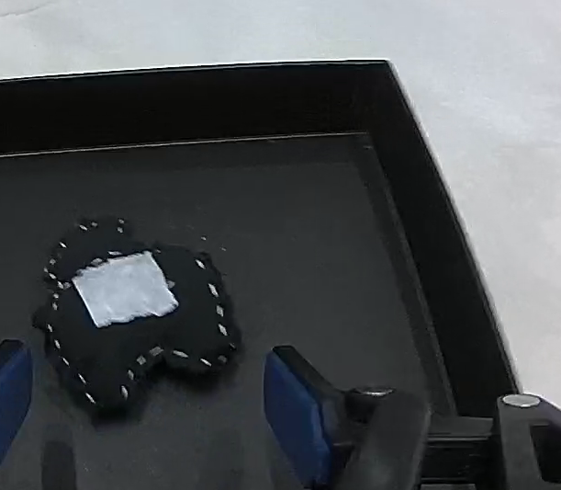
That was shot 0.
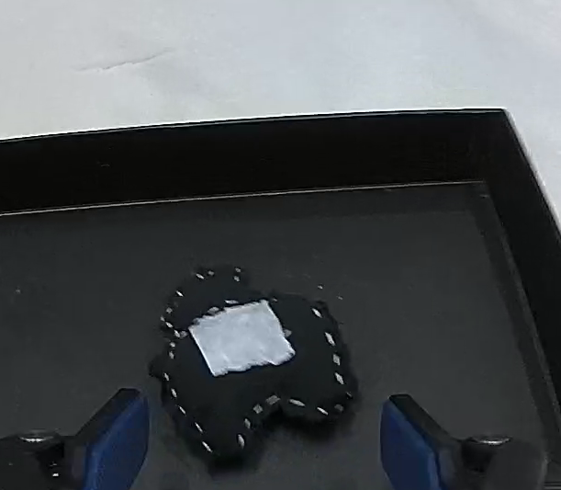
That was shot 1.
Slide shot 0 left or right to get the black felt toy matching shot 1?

right

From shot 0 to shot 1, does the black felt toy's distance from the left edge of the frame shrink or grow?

grow

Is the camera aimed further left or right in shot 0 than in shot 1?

right

